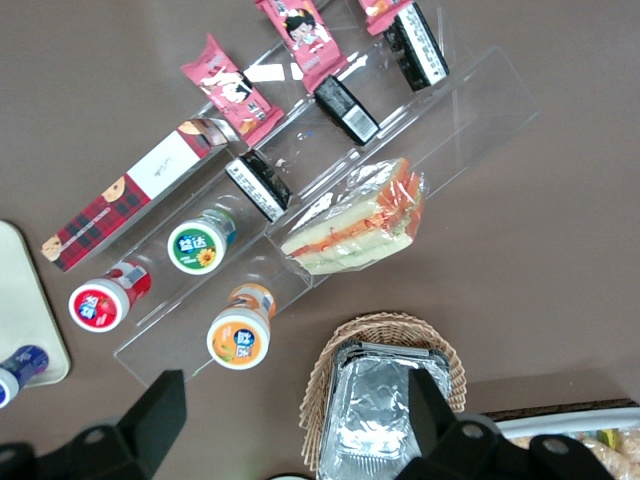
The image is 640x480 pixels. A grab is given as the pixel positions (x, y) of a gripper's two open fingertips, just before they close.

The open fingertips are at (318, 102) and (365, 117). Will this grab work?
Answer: No

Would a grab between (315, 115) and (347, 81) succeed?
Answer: Yes

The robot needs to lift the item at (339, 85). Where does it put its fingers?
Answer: [[328, 131], [363, 95]]

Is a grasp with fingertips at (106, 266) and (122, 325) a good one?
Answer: Yes

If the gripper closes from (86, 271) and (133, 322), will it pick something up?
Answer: Yes

